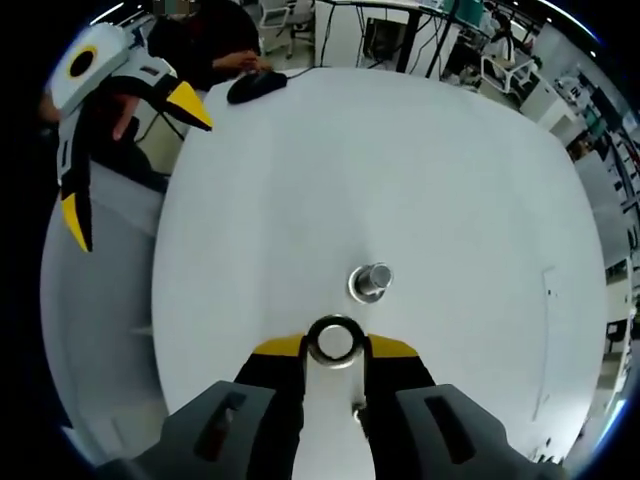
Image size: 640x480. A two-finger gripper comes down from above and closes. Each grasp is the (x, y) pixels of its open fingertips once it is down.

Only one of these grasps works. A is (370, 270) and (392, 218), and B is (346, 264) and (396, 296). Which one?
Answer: B

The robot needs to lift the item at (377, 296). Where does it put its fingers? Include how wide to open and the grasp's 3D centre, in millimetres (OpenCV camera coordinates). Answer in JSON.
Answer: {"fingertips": [[358, 310], [384, 254]], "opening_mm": 52, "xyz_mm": [37, 31, 169]}

